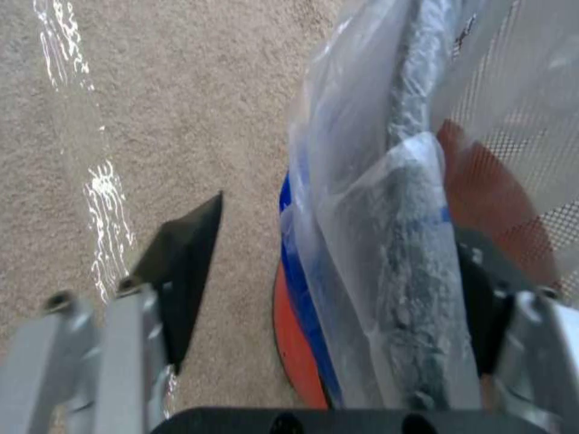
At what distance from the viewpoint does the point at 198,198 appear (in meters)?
0.317

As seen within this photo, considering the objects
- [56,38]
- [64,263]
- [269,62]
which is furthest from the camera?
[269,62]

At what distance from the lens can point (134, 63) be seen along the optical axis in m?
0.319

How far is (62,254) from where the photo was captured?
0.872ft

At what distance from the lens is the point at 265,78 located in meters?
0.368

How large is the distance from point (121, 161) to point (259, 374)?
0.705 ft

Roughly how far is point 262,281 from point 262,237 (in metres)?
0.036

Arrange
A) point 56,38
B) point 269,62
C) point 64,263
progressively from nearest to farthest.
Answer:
point 64,263, point 56,38, point 269,62

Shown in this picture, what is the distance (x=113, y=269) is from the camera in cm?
27.7

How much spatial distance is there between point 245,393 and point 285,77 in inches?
11.05

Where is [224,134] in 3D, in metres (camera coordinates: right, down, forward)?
(-0.075, -0.070, 0.339)

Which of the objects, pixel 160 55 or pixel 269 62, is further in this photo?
pixel 269 62

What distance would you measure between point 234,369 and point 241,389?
0.016m

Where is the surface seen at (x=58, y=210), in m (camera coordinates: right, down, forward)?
(-0.214, -0.004, 0.271)

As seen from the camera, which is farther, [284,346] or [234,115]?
[234,115]

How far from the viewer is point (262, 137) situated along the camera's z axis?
0.354 metres

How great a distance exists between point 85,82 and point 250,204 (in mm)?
191

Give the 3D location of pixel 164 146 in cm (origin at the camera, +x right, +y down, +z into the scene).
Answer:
(-13.4, -5.6, 31.5)

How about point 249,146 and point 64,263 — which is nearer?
point 64,263

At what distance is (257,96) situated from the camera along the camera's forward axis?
36.1 cm

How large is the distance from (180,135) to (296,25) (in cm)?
19.6

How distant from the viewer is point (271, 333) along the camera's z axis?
32.1 cm

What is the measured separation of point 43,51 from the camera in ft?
0.953
